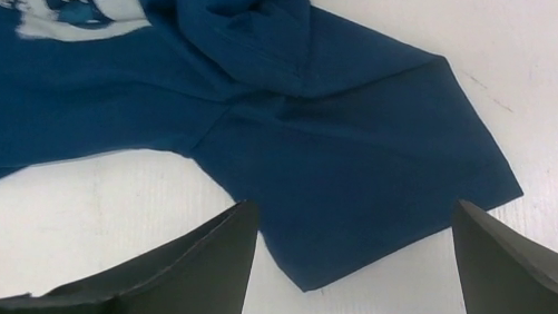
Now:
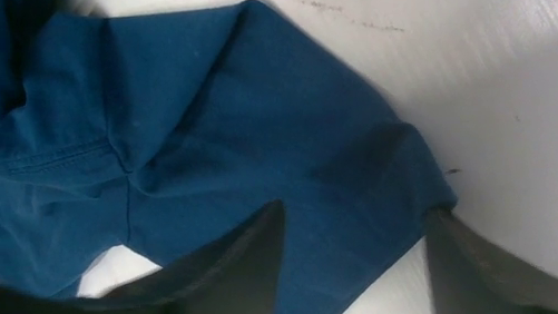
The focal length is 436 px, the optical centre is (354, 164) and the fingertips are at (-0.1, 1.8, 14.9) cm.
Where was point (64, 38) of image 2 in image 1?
out of view
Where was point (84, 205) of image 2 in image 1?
[170, 98]
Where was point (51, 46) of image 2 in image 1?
out of view
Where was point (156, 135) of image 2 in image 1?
[322, 88]
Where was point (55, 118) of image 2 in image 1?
[281, 35]
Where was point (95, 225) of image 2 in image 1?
[159, 121]
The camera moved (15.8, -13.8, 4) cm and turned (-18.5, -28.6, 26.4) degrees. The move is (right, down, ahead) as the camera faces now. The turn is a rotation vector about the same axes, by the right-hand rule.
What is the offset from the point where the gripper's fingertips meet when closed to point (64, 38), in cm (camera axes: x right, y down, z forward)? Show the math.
In image 1: out of view, so can't triangulate
Estimated depth ~ 19.7 cm
Right of the camera ~ -13.3 cm
Down from the camera ~ -5.8 cm
Offset = (right, down, depth) - fingertips = (-13.3, -5.8, 19.7) - (-0.1, 1.8, 14.9) = (-13.2, -7.6, 4.8) cm
Between the fingers? no
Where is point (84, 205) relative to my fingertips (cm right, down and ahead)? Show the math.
In image 1: (170, 98)
Lens distortion: small
Without the rotation = (170, 98) rotated by (18.5, 28.6, -26.4) degrees = (345, -1)
Shift in x = 345 - 84 = 261 px
Pixels from centre = 345 - 354 = -9 px
Depth = (focal length * move right - pixels from centre * move ahead) / shift = (436 * 15.8 - (-9) * 4) / 261 = (6888.8 - (-36)) / 261 = 6924.8 / 261 = 26.5 cm
Right of the camera ~ -16.6 cm
Down from the camera ~ 2.5 cm
Offset = (right, down, depth) - fingertips = (-16.6, 2.5, 26.5) - (-0.1, 1.8, 14.9) = (-16.5, 0.7, 11.6) cm
Between the fingers? no
